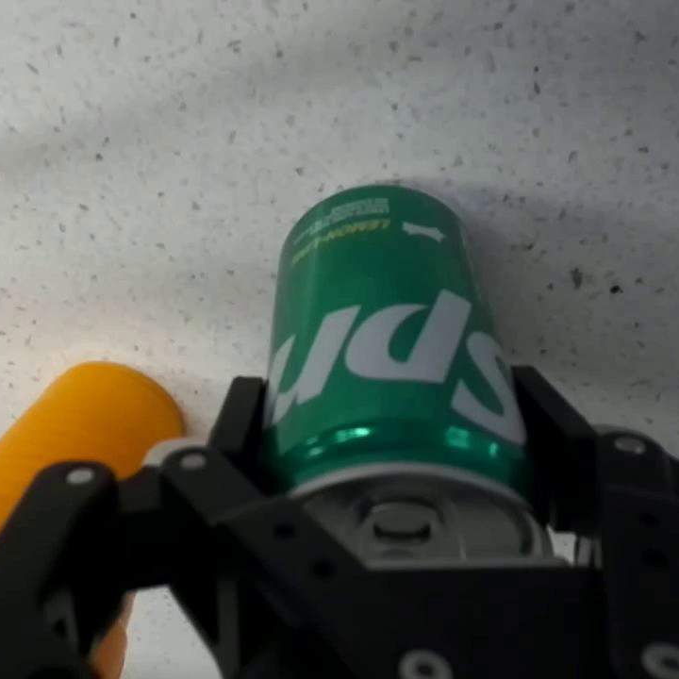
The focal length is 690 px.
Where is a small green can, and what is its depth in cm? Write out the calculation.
Position in the image: (389, 302)
Edge pixels: (265, 415), (505, 360)
Span in the image = √((505 - 265)² + (415 - 360)²) = 246 px
Real span ≈ 5.3 cm
Distance from the camera = focal length × real span / span in the image = 690 × 5.3 / 246 = 14.9 cm
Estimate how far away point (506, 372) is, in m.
0.151
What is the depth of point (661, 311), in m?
0.190
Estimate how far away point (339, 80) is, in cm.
17.1
